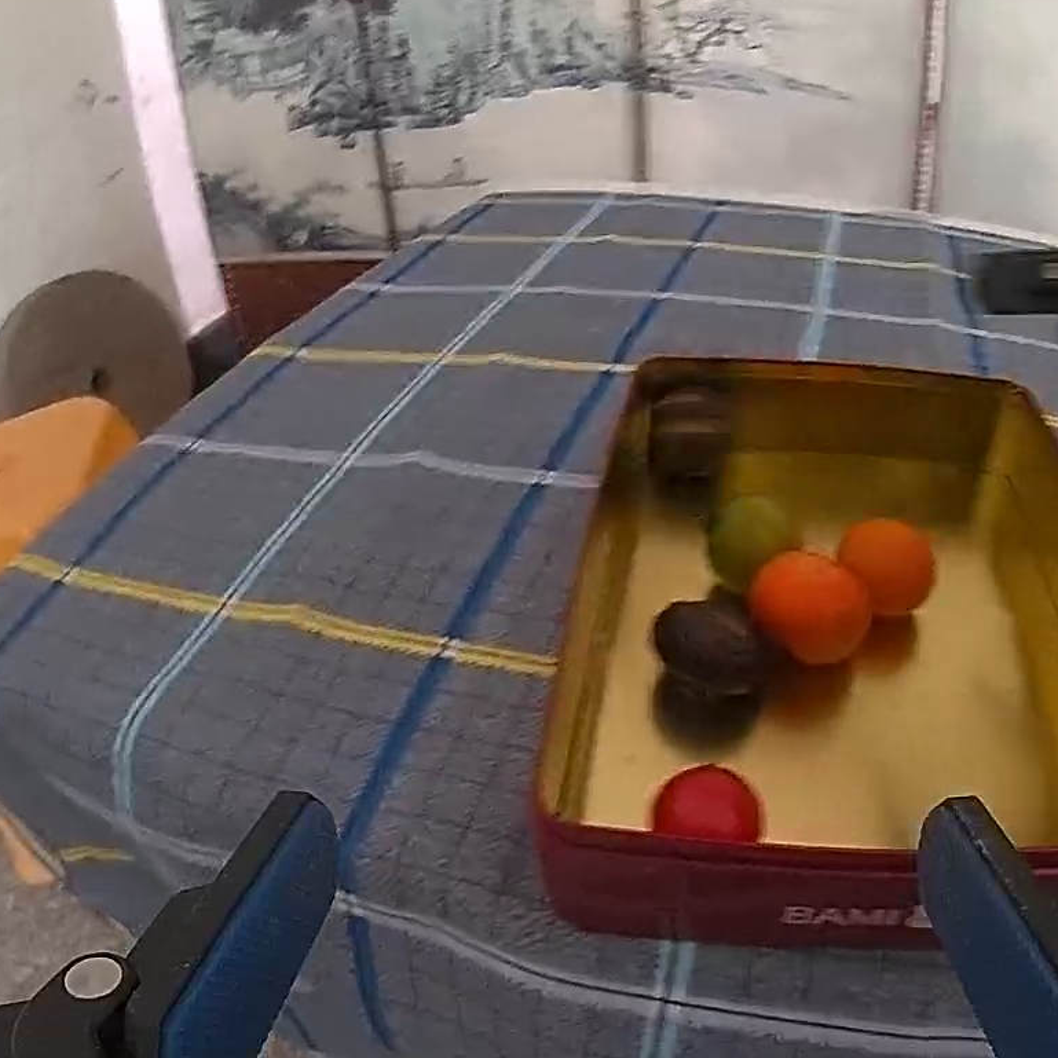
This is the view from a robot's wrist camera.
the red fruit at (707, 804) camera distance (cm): 22
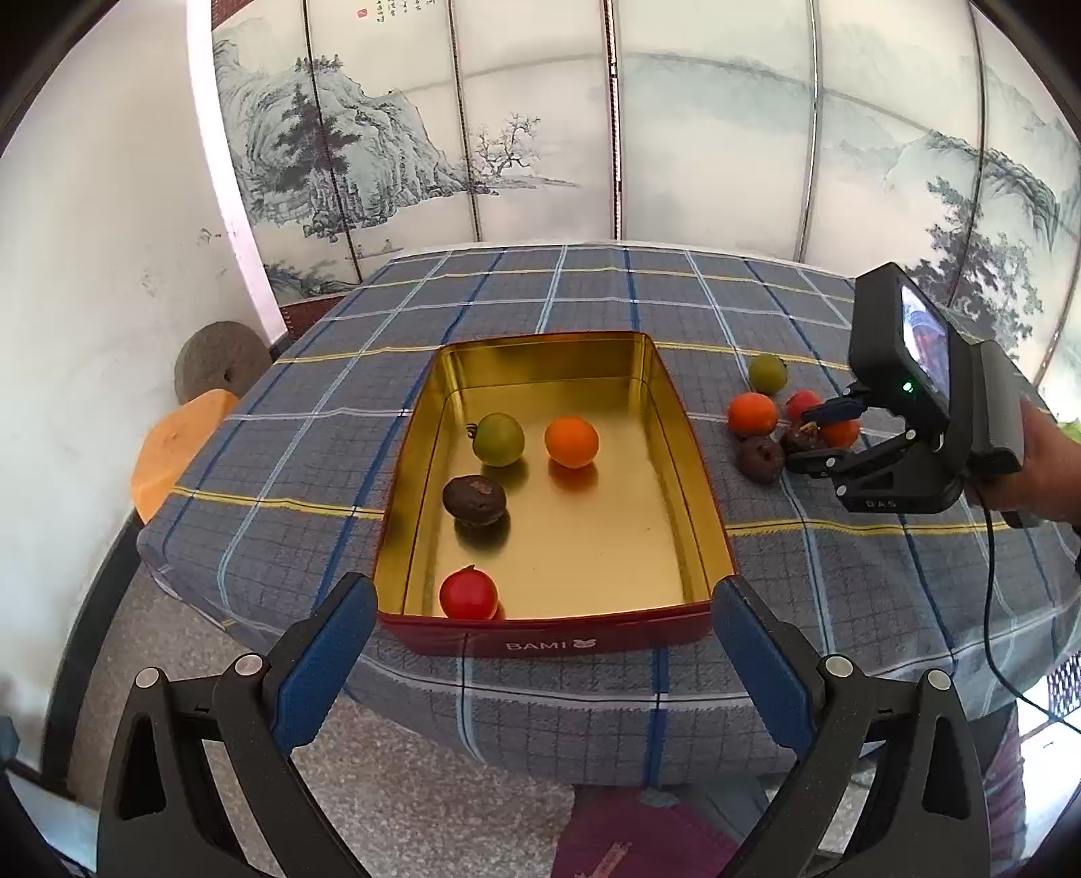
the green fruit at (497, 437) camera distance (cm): 28
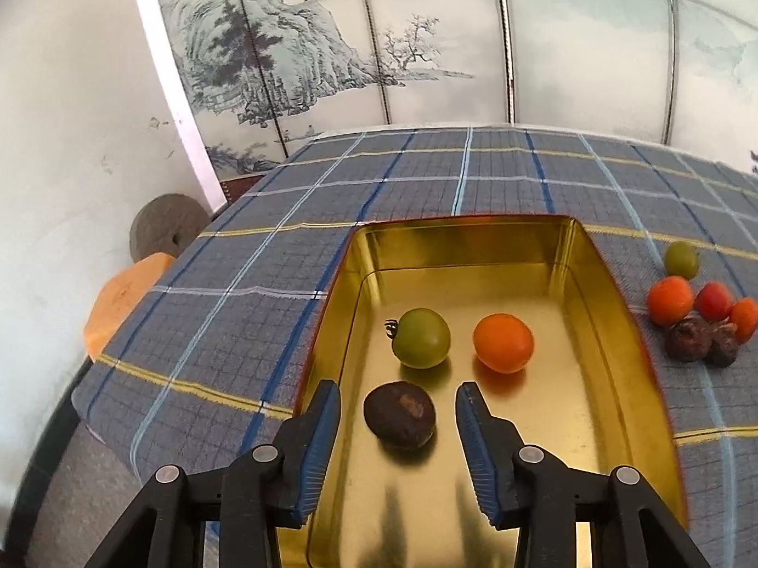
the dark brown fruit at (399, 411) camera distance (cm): 16
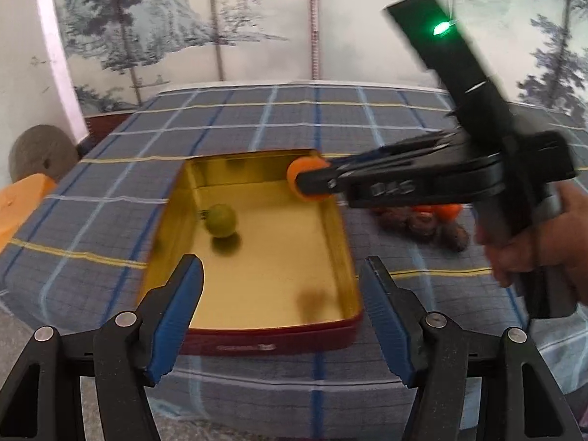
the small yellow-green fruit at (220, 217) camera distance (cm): 31
